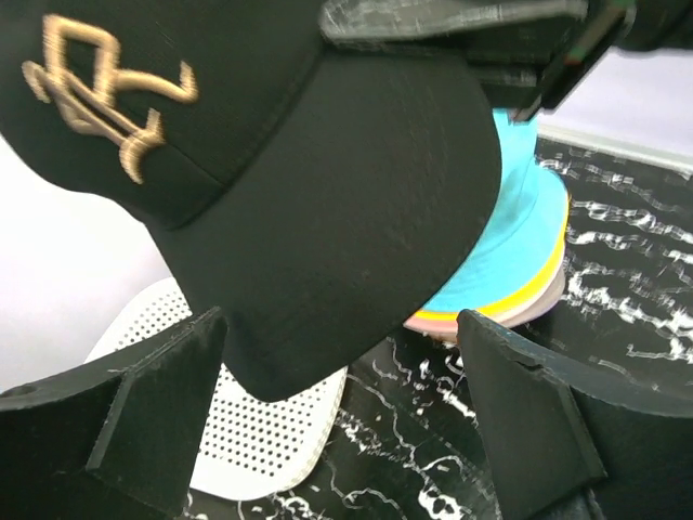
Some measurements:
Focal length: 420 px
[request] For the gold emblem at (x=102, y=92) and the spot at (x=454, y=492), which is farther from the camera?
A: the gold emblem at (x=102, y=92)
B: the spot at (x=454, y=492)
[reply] B
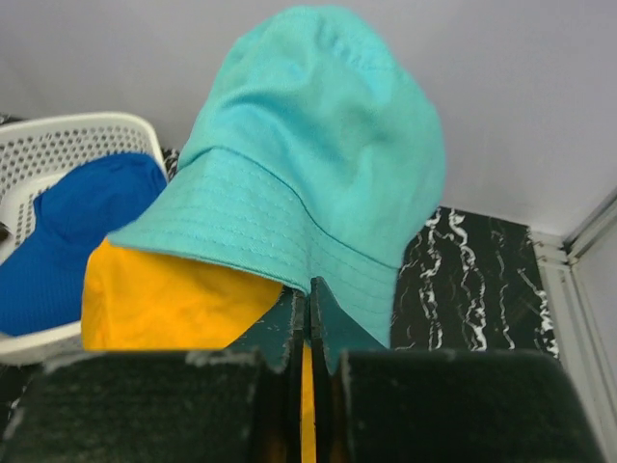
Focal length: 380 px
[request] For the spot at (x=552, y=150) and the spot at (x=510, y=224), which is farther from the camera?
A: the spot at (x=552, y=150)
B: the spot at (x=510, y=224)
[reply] B
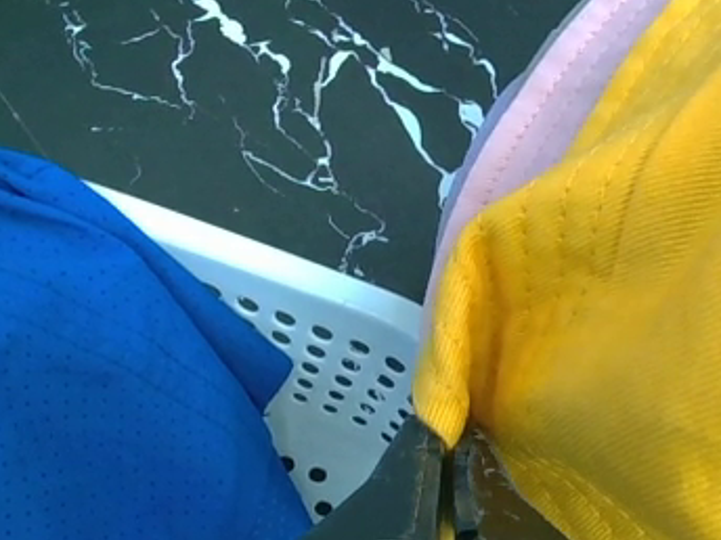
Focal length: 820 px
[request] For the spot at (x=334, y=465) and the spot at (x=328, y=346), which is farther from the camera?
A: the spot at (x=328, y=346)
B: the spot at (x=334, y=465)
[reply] B
